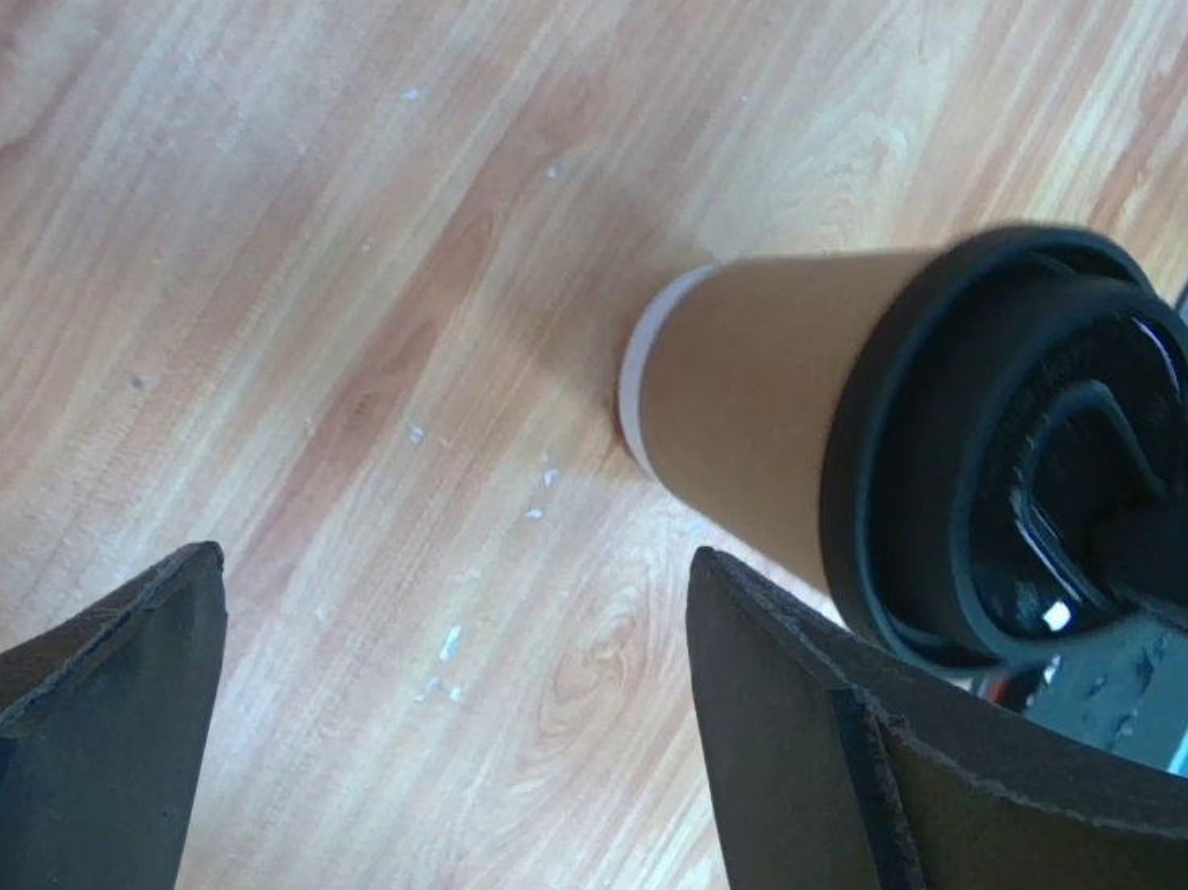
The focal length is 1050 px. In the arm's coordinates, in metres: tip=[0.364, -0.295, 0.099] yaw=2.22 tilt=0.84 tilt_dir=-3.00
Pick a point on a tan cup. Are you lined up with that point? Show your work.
Tan cup: pixel (748, 334)
Going straight down, the gripper lands at: (262, 473)
Error right in the picture ≈ 0.089 m
Error up in the picture ≈ 0.031 m
Picture right, in the arm's axes = (cos(yaw), sin(yaw)) = (cos(2.22), sin(2.22)) = (-0.605, 0.797)
Picture up, in the arm's axes = (-sin(yaw), cos(yaw)) = (-0.797, -0.605)
Move = error right * picture right + error up * picture up = 0.089 * (-0.605, 0.797) + 0.031 * (-0.797, -0.605) = (-0.079, 0.052) m
Goal = tip + move = (0.364, -0.295) + (-0.079, 0.052) = (0.285, -0.243) m
Length of the move = sqrt((-0.079)^2 + 0.052^2) = 0.095 m
Lined up (within 0.02 m)? 0.095 >= 0.02, so no
